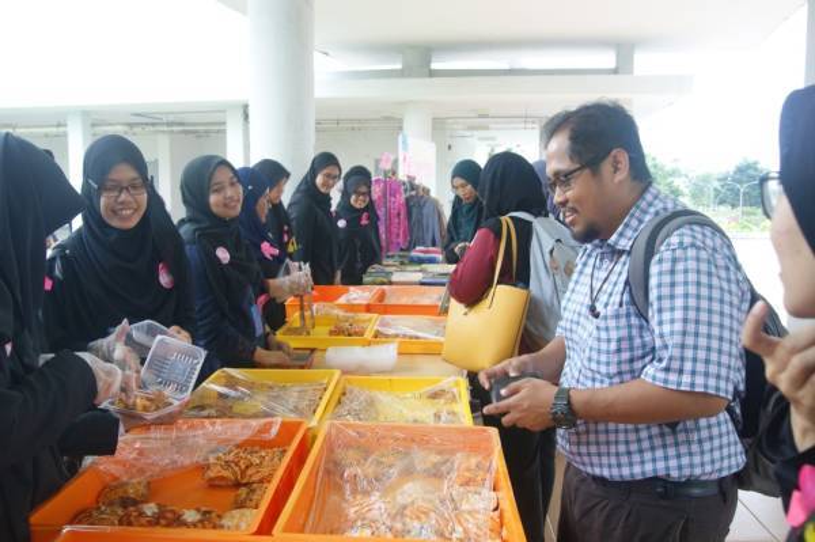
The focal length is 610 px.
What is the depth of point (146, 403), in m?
1.30
